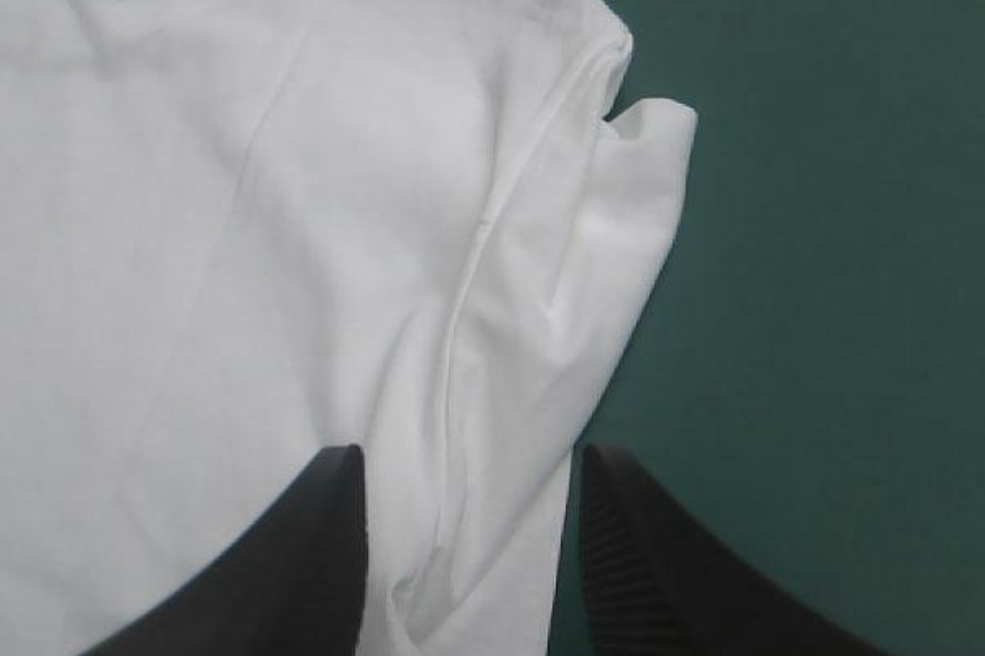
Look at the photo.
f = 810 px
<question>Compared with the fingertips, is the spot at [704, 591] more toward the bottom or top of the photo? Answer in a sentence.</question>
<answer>The spot at [704, 591] is closer to the bottom edge than the fingertips.</answer>
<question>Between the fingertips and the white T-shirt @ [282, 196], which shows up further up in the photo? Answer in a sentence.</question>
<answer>In the photo, the white T-shirt @ [282, 196] appears further up.</answer>
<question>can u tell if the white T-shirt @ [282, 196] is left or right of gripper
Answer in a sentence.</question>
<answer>Relative to the end effector, the white T-shirt @ [282, 196] falls on the left.</answer>
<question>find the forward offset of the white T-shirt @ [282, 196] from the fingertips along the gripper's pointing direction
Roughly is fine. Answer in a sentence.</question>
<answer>The fingertips would draw even with the white T-shirt @ [282, 196] after a forward move of 0.20 m.</answer>
